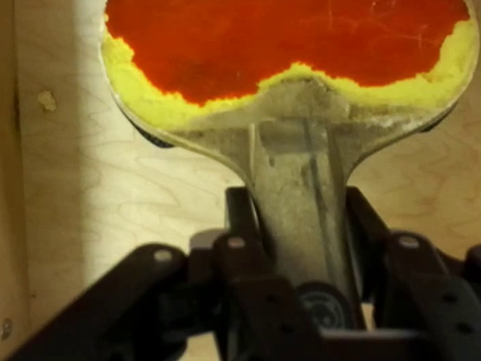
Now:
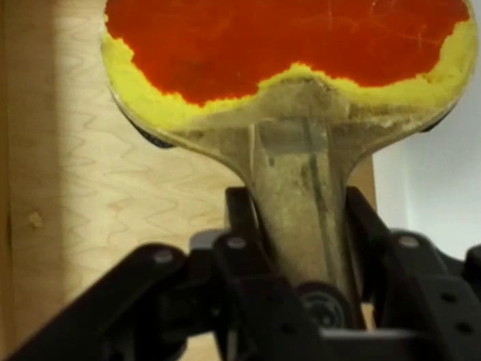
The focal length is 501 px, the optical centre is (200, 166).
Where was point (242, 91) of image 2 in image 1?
moved
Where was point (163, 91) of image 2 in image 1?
moved
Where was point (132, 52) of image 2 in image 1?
moved
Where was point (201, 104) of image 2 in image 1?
moved
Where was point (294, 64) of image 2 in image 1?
moved
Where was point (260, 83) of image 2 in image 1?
moved
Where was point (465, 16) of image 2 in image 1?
moved
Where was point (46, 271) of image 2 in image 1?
[61, 163]
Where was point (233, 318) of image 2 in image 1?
on the gripper
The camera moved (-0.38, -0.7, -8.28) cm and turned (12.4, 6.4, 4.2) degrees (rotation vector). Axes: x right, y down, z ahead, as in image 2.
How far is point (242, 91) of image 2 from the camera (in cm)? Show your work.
In image 1: it moved, so can't triangulate
Estimated depth ≈ 16.7 cm
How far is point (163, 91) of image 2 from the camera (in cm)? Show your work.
In image 1: it moved, so can't triangulate
Estimated depth ≈ 16.9 cm
